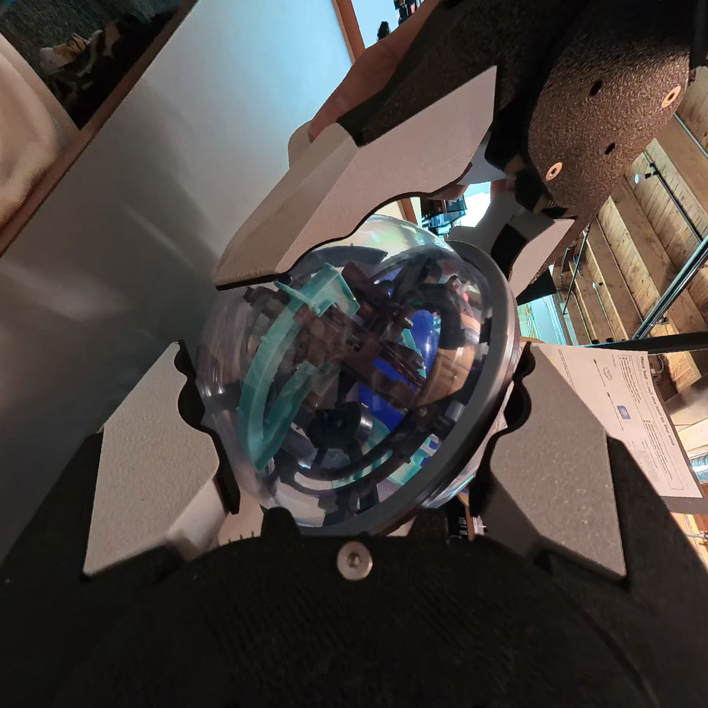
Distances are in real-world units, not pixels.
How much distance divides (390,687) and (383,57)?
0.474 ft

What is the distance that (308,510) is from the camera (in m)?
0.102

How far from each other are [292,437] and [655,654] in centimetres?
9.0

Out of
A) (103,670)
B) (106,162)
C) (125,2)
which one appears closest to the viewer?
(103,670)

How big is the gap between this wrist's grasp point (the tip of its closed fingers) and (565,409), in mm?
95

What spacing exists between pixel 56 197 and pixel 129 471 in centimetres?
12.3

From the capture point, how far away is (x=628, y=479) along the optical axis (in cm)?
6.7

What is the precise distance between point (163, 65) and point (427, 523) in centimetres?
26.6

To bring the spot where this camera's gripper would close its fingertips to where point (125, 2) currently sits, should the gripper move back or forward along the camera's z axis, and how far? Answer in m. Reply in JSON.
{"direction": "forward", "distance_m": 0.836}

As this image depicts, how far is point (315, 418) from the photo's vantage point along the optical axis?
0.103 m

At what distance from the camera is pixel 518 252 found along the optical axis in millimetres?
141

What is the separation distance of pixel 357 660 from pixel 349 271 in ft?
0.346

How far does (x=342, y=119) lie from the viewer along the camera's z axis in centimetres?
8.2

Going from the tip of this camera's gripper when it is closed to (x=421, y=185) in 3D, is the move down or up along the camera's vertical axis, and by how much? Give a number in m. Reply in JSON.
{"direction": "up", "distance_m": 0.040}

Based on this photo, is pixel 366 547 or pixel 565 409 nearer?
pixel 366 547

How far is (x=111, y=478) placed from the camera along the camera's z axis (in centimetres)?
6.6

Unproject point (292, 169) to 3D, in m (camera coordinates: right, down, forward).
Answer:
(-0.019, -0.056, 0.089)

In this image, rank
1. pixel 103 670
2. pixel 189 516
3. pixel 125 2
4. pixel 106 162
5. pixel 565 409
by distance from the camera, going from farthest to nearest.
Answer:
1. pixel 125 2
2. pixel 106 162
3. pixel 565 409
4. pixel 189 516
5. pixel 103 670

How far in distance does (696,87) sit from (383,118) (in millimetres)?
5661

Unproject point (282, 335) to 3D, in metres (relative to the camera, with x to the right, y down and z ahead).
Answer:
(-0.025, -0.006, 0.102)

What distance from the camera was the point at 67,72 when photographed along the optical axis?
627 mm

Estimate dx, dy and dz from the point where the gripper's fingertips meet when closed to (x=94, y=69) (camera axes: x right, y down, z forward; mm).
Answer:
(-528, -565, 451)

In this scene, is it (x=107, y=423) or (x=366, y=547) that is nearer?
(x=366, y=547)

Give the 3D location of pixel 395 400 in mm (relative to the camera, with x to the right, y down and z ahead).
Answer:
(14, 16, 99)

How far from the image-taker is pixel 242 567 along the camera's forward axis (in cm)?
4.9

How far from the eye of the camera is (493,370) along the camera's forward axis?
0.095m

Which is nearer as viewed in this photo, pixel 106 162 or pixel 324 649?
pixel 324 649
